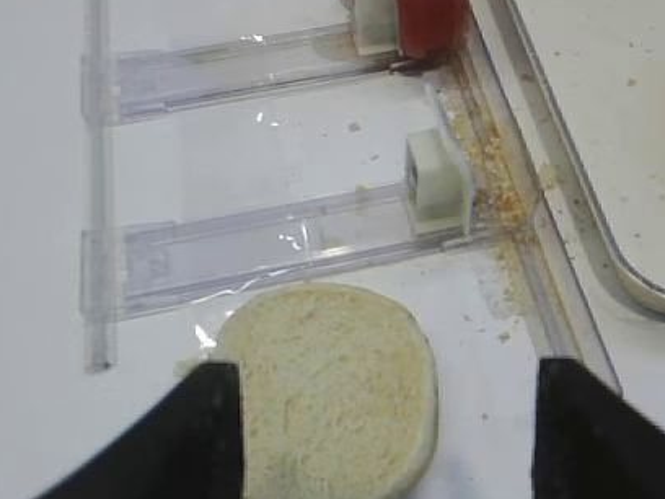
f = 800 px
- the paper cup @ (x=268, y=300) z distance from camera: not in view
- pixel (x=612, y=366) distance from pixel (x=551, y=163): 9 centimetres
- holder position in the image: (x=434, y=181)
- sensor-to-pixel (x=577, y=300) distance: 30 centimetres
